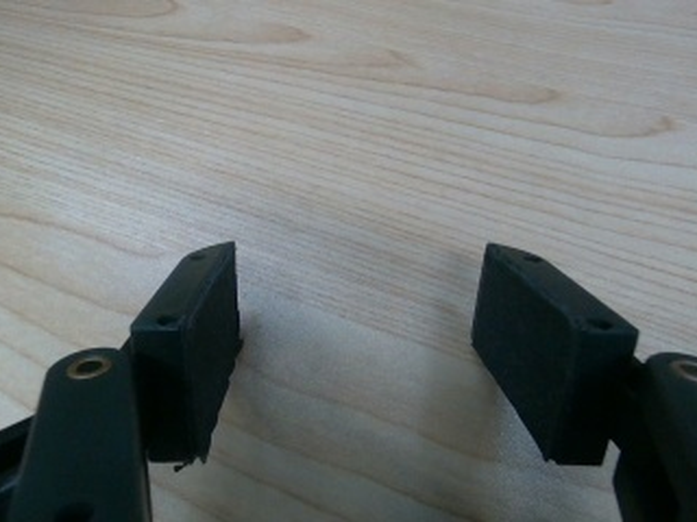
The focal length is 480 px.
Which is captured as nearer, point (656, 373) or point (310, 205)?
point (656, 373)

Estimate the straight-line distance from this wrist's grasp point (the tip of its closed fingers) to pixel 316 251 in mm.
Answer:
15

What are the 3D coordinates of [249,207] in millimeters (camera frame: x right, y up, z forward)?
(-27, 14, 127)

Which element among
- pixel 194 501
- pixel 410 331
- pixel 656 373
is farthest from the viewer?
pixel 410 331

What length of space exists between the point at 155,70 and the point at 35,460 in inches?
5.47

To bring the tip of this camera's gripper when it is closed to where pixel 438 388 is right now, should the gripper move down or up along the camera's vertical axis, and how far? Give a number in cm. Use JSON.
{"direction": "down", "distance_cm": 2.2}

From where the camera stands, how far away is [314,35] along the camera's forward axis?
164mm

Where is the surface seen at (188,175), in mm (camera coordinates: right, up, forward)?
(-46, 24, 131)

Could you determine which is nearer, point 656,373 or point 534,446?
point 656,373

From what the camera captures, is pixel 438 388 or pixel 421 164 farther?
pixel 421 164

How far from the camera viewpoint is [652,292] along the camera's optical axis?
121 mm

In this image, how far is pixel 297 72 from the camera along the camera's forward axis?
0.506ft

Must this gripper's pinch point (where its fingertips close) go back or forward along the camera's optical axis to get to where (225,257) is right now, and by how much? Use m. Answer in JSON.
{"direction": "back", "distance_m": 0.026}

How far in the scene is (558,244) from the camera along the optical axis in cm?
12.6

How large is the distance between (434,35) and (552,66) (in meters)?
0.040

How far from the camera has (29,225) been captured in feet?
0.394

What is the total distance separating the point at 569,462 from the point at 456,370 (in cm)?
3.6

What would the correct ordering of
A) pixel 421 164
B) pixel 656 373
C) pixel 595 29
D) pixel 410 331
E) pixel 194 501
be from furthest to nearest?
pixel 595 29 > pixel 421 164 > pixel 410 331 > pixel 194 501 > pixel 656 373

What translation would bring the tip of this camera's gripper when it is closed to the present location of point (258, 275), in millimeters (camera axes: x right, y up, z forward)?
(-22, 3, 4)

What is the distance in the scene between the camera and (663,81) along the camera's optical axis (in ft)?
0.524

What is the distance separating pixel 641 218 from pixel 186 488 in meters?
0.130

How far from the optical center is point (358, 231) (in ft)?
0.410

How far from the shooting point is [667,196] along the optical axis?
0.136m

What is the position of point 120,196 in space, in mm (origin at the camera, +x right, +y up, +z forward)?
(-63, 18, 126)

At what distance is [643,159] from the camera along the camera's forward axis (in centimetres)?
14.2

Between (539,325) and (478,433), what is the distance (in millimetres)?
37

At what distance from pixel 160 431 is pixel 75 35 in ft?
0.510
